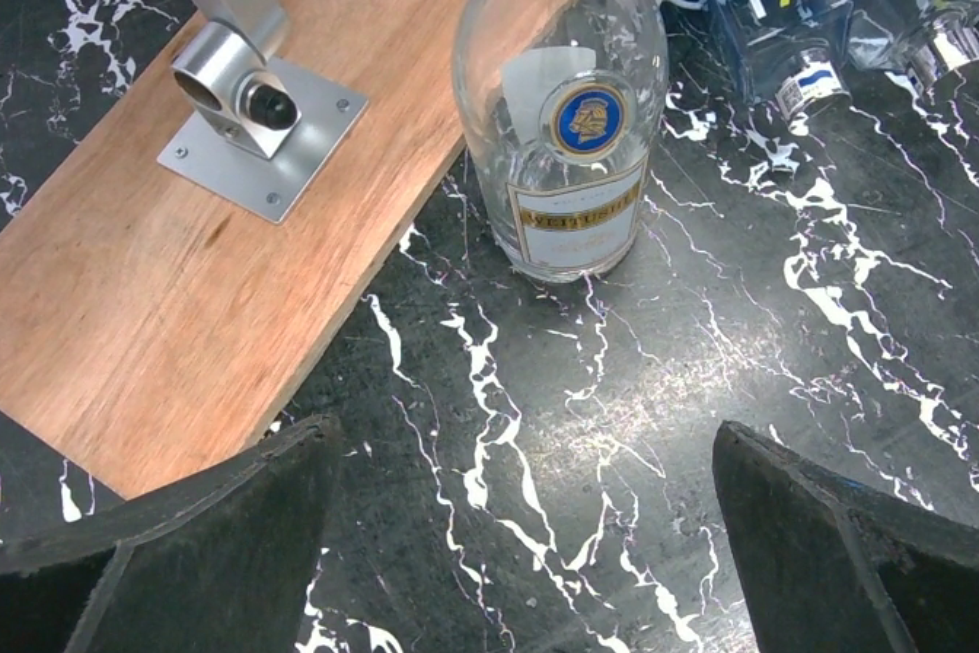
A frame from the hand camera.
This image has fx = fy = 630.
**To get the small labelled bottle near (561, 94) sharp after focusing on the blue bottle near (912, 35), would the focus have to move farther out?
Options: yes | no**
no

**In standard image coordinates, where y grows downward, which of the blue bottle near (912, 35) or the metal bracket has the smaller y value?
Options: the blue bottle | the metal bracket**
the blue bottle

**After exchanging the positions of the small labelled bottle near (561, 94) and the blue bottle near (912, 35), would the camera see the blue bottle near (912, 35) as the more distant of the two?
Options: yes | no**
no

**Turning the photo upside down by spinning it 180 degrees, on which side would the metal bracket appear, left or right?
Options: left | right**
right

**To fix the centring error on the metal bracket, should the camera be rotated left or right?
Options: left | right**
left

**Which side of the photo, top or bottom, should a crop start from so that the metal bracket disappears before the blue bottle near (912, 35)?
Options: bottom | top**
bottom

